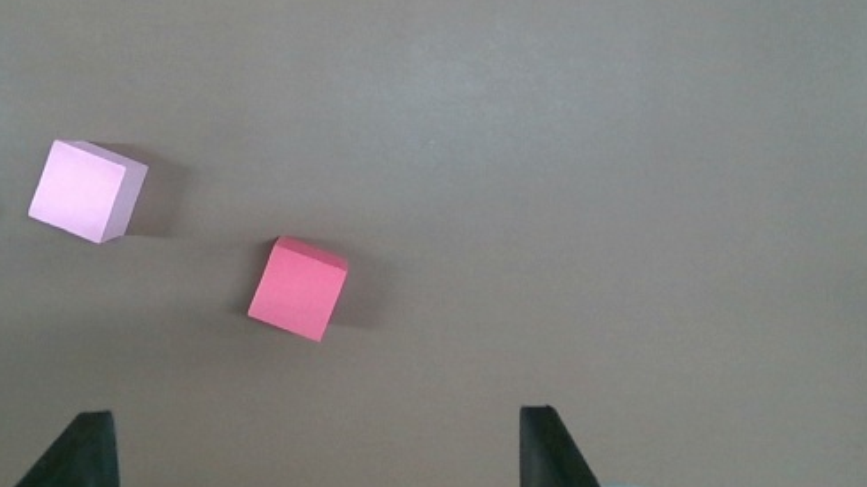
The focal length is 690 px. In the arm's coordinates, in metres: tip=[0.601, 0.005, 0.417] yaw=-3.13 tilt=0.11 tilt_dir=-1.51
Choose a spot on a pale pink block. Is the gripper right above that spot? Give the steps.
Pale pink block: pixel (87, 190)
Going straight down, the gripper lands at: (351, 232)
Error right in the picture ≈ -0.198 m
Error up in the picture ≈ 0.042 m
Picture right, in the arm's axes = (cos(yaw), sin(yaw)) = (cos(-3.13), sin(-3.13)) = (-1.000, -0.012)
Picture up, in the arm's axes = (-sin(yaw), cos(yaw)) = (0.012, -1.000)
Move = error right × picture right + error up × picture up = -0.198 × (-1.000, -0.012) + 0.042 × (0.012, -1.000) = (0.199, -0.040) m
Target = tip + move = (0.601, 0.005) + (0.199, -0.040) = (0.800, -0.035) m
Length of the move = √(0.199² + (-0.040)²) = 0.203 m
Lined up (within 0.02 m)? 0.203 ≥ 0.02, so no
